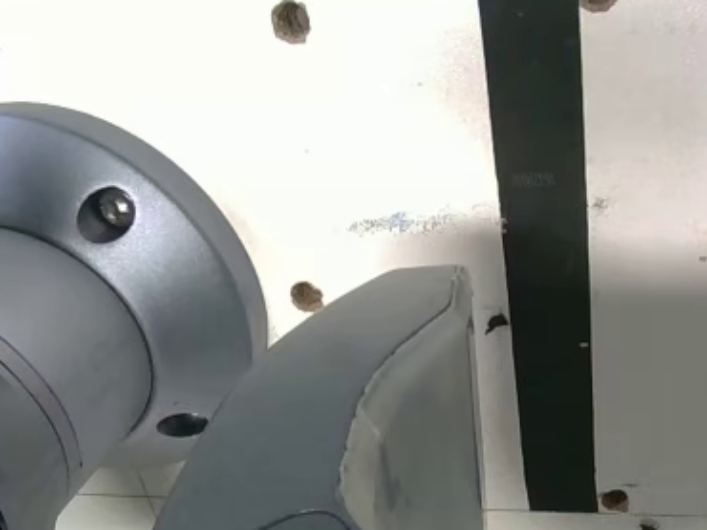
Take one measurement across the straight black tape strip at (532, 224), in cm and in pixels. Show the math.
Actual size ≈ 1.9 cm
Edge pixels: (503, 226), (585, 223)
Size in the image = sqrt((585 - 503)^2 + (226 - 223)^2) = 82 px
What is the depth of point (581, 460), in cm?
21.0
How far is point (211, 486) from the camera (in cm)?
7.9
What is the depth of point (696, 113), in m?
0.156
